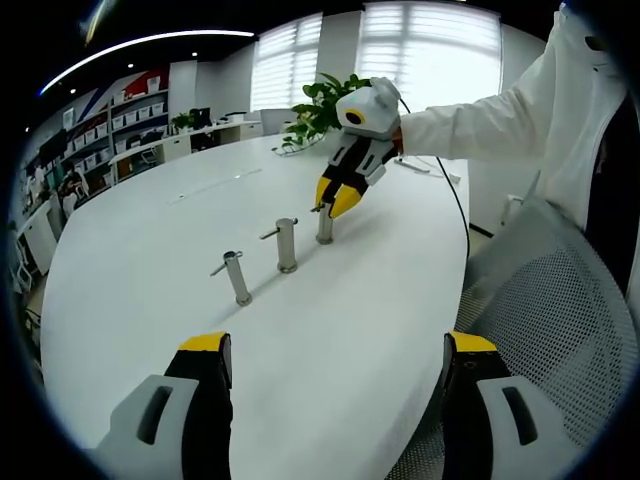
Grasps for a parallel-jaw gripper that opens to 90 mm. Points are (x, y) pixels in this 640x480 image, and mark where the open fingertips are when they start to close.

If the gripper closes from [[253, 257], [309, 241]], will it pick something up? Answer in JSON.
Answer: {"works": true}

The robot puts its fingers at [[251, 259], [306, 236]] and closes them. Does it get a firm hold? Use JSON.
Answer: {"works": true}

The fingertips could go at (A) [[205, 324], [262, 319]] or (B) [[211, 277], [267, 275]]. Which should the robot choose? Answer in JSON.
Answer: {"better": "B", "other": "misses"}

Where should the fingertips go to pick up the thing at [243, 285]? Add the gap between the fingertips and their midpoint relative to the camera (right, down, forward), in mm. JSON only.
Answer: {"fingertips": [[213, 280], [260, 274]], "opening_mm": 50, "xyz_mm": [-97, 34, 194]}

